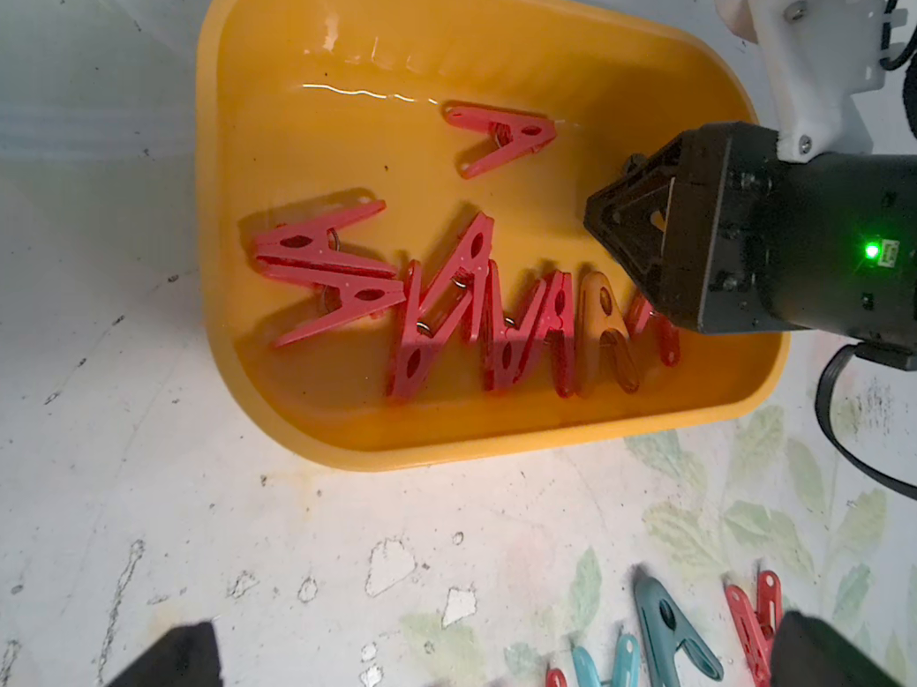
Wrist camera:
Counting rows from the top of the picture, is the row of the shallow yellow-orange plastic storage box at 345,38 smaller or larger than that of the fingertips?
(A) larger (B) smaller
(B)
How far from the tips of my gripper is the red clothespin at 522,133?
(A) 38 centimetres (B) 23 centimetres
(B)
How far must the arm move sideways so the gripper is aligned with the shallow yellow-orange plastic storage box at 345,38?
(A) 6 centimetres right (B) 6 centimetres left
(B)
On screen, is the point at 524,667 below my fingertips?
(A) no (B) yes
(B)
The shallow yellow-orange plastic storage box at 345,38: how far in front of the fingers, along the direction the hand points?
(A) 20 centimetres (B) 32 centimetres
(A)
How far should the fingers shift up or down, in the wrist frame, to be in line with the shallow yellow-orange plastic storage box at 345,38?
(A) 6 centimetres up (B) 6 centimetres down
(A)
